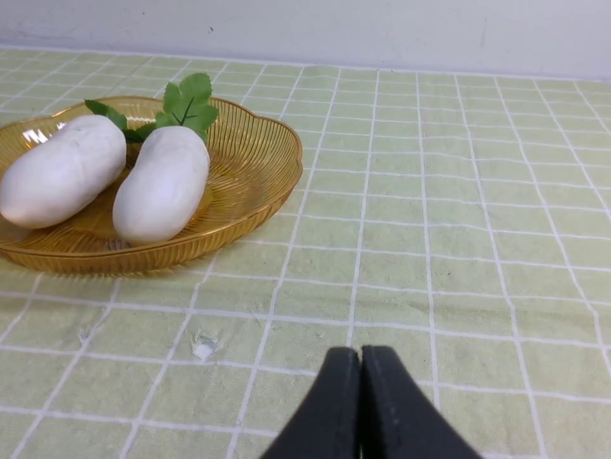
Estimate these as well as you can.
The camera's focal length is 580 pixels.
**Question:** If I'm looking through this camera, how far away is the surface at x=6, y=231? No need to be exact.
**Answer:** 16 inches

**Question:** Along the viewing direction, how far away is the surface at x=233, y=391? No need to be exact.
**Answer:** 12 inches

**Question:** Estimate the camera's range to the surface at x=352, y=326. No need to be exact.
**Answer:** 13 inches

